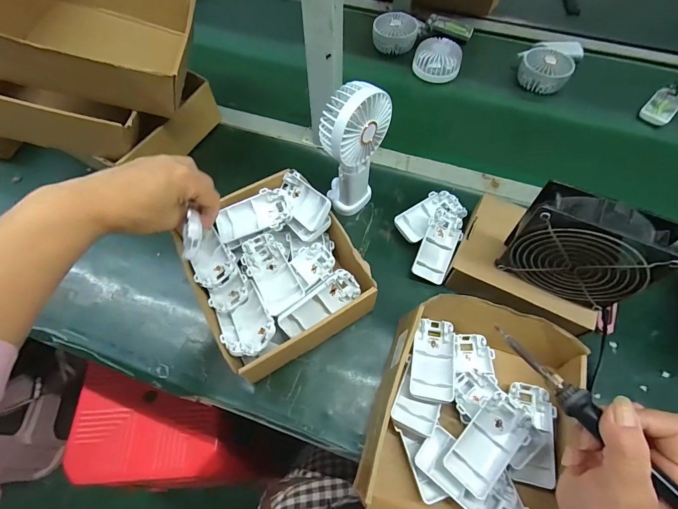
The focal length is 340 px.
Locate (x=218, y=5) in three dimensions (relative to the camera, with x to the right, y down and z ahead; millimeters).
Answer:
(-325, -668, 918)

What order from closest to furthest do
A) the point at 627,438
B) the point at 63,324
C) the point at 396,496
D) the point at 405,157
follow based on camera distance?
the point at 627,438, the point at 396,496, the point at 63,324, the point at 405,157

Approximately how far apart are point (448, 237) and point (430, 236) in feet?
0.083

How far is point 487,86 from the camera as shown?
67.6 centimetres

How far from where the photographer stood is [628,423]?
229 millimetres

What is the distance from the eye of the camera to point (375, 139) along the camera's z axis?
0.416 meters

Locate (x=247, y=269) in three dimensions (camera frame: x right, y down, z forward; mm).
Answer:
(-110, 19, 413)

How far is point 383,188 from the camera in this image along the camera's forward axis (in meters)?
0.527

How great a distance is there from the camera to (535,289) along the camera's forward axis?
39.5 centimetres

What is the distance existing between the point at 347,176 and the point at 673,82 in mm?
675

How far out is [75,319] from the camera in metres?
0.432

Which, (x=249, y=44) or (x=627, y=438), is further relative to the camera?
(x=249, y=44)

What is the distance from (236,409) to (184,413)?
30.3cm

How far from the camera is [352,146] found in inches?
14.98

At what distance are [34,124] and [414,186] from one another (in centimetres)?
52.0

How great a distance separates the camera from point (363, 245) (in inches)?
19.23

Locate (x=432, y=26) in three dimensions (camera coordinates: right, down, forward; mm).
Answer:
(194, -475, 712)

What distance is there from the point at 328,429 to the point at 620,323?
1.244 feet

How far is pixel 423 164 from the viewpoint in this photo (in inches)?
21.74

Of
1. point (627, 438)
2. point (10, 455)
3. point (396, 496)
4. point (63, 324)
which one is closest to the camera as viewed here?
point (627, 438)

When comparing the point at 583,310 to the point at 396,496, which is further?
the point at 583,310

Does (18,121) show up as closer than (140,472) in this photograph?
Yes

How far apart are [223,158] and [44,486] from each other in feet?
3.424
